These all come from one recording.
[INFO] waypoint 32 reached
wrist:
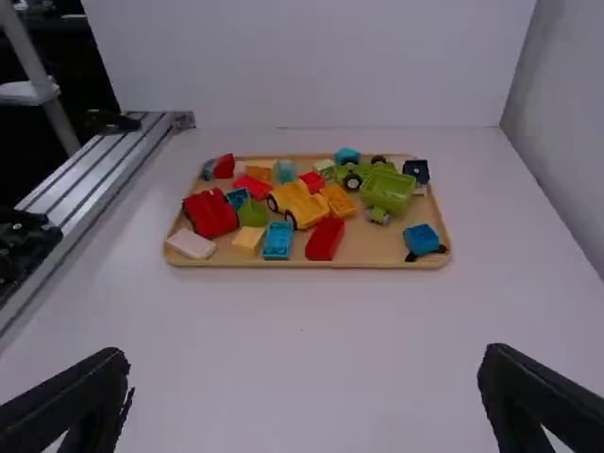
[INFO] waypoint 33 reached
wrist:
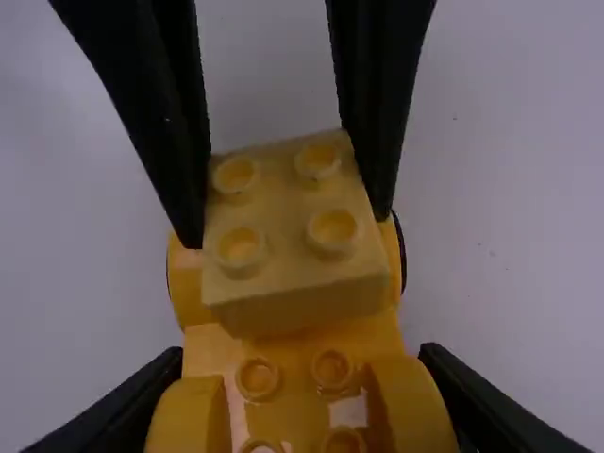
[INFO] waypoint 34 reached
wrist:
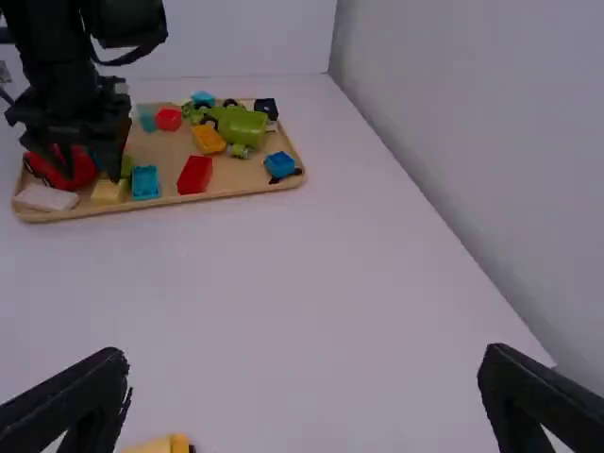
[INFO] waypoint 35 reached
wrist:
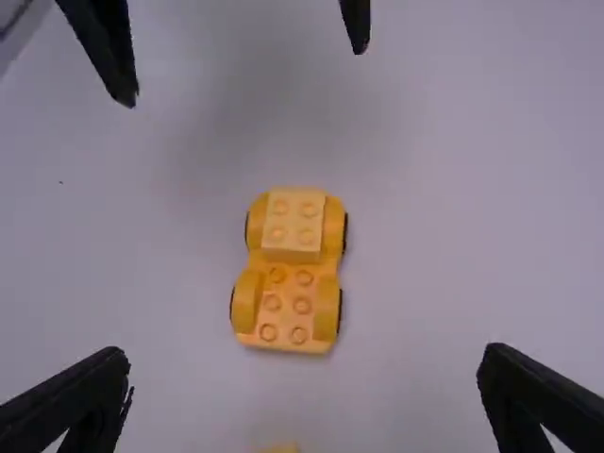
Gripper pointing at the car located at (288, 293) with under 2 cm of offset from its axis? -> no
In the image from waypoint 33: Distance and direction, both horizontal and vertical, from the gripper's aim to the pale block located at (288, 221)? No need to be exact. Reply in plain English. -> The sideways and vertical offset from the gripper's axis to the pale block located at (288, 221) is 0 cm to the left and 4 cm up.
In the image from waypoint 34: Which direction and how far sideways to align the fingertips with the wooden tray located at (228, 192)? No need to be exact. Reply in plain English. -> The sideways correction needed to align the end effector with the wooden tray located at (228, 192) is 10 cm to the left.
